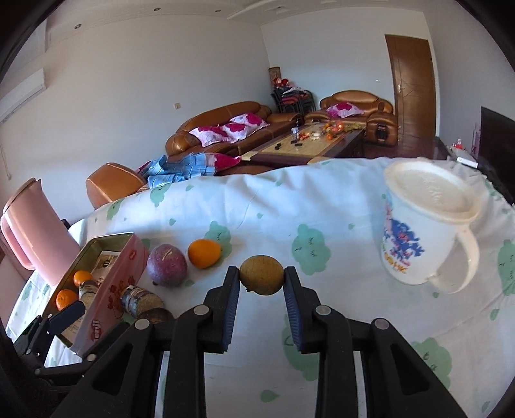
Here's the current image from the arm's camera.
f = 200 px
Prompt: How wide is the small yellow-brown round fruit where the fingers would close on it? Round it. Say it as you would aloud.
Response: three centimetres

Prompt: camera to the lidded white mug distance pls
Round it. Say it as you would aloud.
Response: eleven centimetres

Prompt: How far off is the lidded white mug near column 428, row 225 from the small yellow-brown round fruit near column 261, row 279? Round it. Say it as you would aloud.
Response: thirteen centimetres

